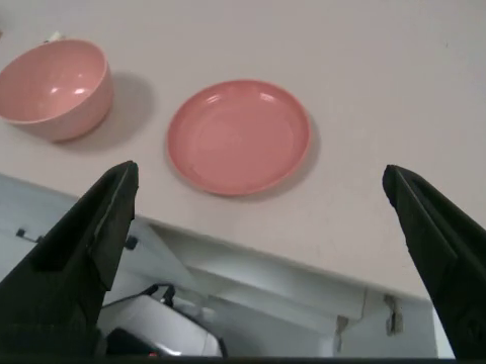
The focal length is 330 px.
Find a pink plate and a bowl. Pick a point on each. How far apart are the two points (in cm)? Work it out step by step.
Pink plate: pixel (238, 131), depth ≈ 44.6 cm
Bowl: pixel (52, 92), depth ≈ 47.4 cm
Difference across the image ≈ 27.3 cm
Depth difference = 47.4 − 44.6 = 2.8 cm
Straight-line distance = √(difference across the image² + depth difference²) = √(27.3² + 2.8²) = 27.4 cm
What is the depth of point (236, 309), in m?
1.068
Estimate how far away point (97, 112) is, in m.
0.419
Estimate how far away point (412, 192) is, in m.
0.108
